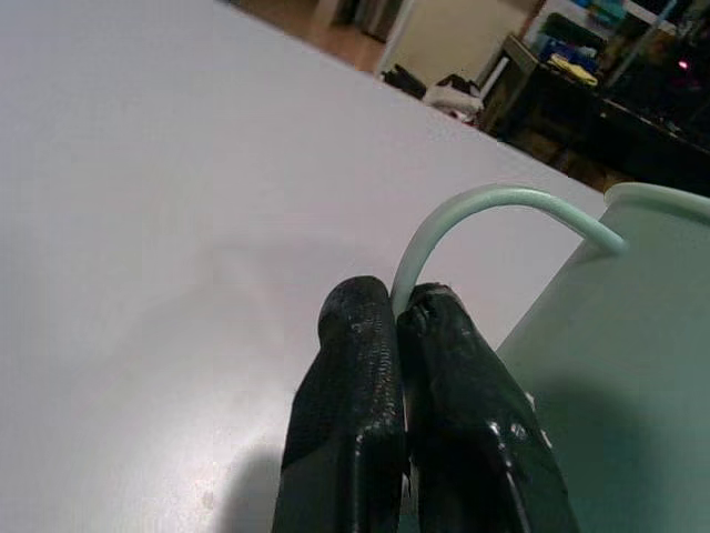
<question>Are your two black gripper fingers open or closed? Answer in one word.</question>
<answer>closed</answer>
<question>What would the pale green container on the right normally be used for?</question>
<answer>holding or carrying things</answer>
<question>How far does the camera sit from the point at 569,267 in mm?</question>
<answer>I'd say 115 mm.</answer>
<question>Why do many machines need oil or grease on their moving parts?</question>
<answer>It reduces friction and wear between the parts that rub together.</answer>
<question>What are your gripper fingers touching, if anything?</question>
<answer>a thin, curved, pale green handle</answer>
